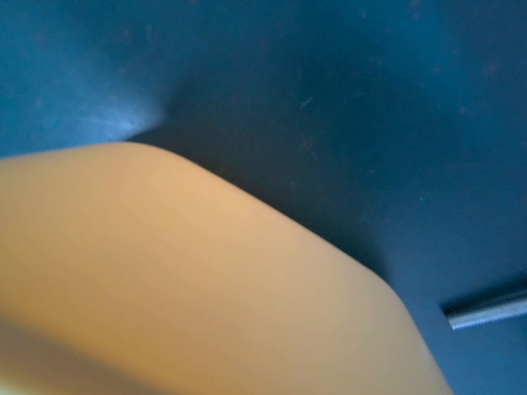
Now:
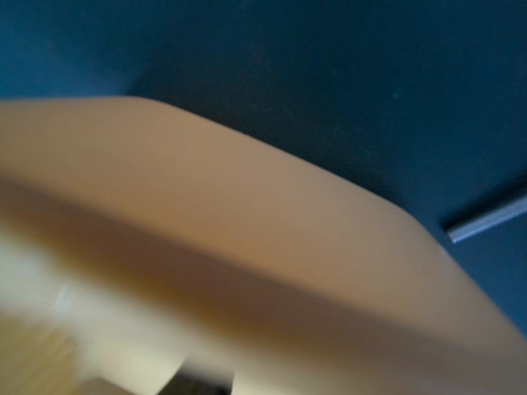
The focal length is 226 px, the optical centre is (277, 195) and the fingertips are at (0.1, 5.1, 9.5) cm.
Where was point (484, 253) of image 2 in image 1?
[483, 343]
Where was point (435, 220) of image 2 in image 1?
[436, 303]
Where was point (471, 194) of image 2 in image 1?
[472, 289]
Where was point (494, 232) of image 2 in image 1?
[491, 326]
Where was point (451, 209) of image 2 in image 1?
[452, 295]
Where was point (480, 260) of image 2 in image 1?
[480, 348]
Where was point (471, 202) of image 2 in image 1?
[471, 295]
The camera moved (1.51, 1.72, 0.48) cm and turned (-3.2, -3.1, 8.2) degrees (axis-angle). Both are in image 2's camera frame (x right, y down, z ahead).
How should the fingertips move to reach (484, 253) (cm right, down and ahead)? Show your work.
Match in image 1: (483, 343)
Lens distortion: small, but non-square pixels can throw off triangulation
Depth by eye ~ 8.5 cm
Right of the camera = (x - centre x) * depth / focal length = (484 - 277) * 8.5 / 226 = 7.8 cm
Down from the camera = (y - centre y) * depth / focal length = (253 - 195) * 8.5 / 226 = 2.2 cm
Offset = (right, down, depth) - fingertips = (7.8, 2.2, 8.5) - (0.1, 5.1, 9.5) = (7.7, -2.9, -1.0) cm
Between the fingers? no
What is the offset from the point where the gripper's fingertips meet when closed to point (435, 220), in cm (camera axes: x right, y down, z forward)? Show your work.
Match in image 1: (436, 303)
Lens distortion: small, but non-square pixels can throw off triangulation
Depth by eye ~ 8.2 cm
Right of the camera = (x - centre x) * depth / focal length = (435 - 277) * 8.2 / 226 = 5.7 cm
Down from the camera = (y - centre y) * depth / focal length = (220 - 195) * 8.2 / 226 = 0.9 cm
Offset = (right, down, depth) - fingertips = (5.7, 0.9, 8.2) - (0.1, 5.1, 9.5) = (5.6, -4.2, -1.3) cm
Between the fingers? no
